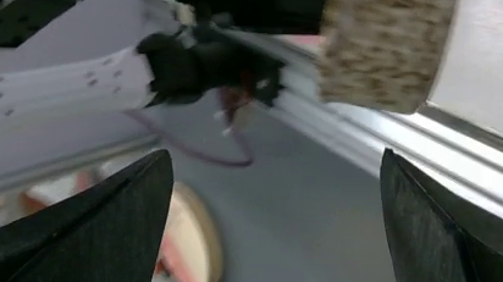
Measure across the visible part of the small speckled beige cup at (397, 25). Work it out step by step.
Real span ≈ 4.2 cm
Edges: (325, 8), (446, 38)
Span in the image = √((446 − 325)² + (38 − 8)²) = 125 px
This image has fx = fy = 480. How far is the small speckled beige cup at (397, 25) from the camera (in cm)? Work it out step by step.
Depth = focal length × real span ÷ span in the image = 480 × 4.2 ÷ 125 = 16.1 cm
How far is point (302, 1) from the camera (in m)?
0.219
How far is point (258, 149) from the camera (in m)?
0.689
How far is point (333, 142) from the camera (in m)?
0.561
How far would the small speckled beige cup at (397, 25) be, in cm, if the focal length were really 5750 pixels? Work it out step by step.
Depth = focal length × real span ÷ span in the image = 5750 × 4.2 ÷ 125 = 193.2 cm
